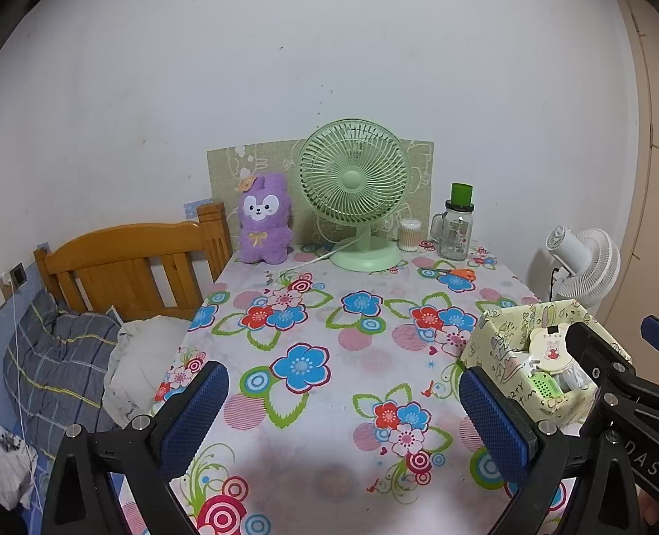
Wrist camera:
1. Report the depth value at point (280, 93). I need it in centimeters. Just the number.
59.1
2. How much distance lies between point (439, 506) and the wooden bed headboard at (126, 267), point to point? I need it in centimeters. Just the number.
98.4
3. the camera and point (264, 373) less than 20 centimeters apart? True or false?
false
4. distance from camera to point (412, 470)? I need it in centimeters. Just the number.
22.7
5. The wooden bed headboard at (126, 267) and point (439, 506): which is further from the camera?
wooden bed headboard at (126, 267)
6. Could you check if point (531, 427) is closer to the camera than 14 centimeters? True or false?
true
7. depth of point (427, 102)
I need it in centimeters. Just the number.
60.2
